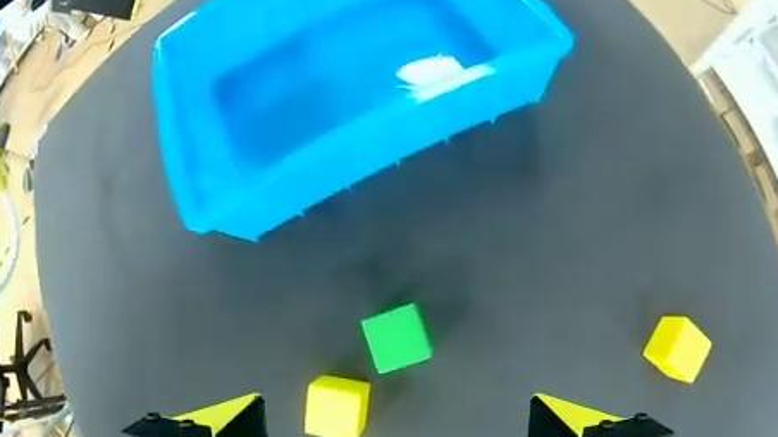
What's the actual width across the green cube near (396, 338)?
3.0cm
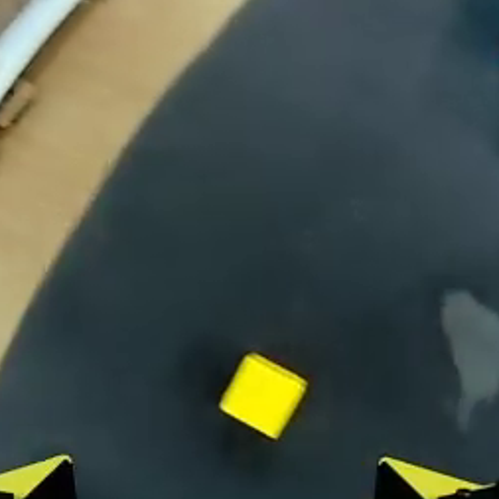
What's the actual width across the yellow cube near (263, 397)?
3.5cm
